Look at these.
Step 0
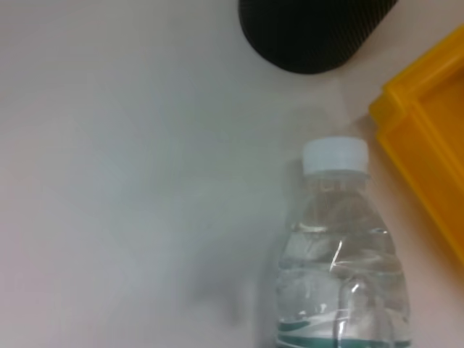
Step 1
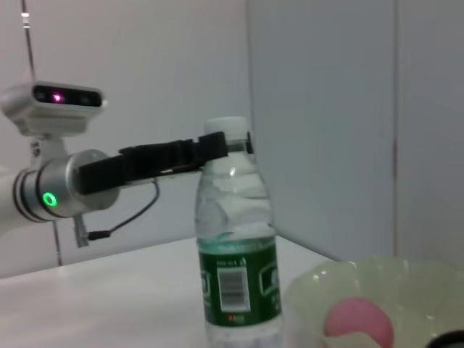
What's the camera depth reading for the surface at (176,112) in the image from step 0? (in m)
0.245 m, roughly.
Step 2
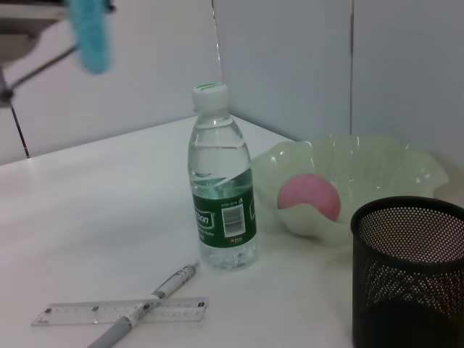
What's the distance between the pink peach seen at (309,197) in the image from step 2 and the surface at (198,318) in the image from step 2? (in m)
roughly 0.165 m
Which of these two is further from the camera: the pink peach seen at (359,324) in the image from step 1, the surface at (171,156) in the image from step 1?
The pink peach seen at (359,324) in the image from step 1 is the more distant one.
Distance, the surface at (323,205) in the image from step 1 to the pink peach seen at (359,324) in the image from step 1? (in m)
Estimated: 0.322 m.
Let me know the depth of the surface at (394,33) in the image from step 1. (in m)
Roughly 0.537 m from the viewpoint.
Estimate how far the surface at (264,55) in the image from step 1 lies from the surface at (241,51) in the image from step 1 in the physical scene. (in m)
Roughly 0.069 m in a straight line.
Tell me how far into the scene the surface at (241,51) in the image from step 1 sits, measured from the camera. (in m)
About 0.871 m from the camera.
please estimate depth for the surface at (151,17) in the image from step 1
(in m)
I'd estimate 0.786 m.
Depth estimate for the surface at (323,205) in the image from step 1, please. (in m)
It's roughly 0.729 m from the lens.
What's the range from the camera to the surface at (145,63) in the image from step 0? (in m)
The surface at (145,63) in the image from step 0 sits about 0.249 m away.
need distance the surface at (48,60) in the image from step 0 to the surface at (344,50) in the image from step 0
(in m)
Close to 0.160 m.
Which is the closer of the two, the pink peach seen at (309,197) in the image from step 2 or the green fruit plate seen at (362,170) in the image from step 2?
Pretty sure it's the pink peach.
